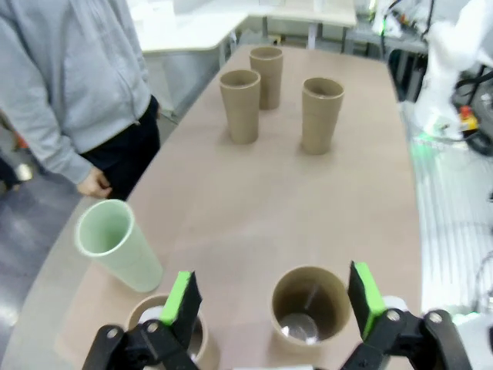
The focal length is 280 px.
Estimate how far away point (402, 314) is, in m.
0.082
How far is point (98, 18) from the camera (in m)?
0.501
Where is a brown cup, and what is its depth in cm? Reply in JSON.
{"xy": [324, 116], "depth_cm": 52.1}
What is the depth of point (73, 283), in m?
1.324
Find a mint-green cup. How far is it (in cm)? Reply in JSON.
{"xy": [110, 238], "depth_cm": 38.2}
